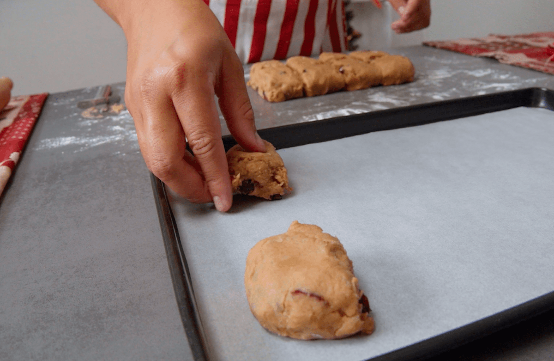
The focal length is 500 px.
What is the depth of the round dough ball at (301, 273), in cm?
26.6
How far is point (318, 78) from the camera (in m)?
0.605
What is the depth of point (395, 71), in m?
0.628
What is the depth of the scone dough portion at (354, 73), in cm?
62.1
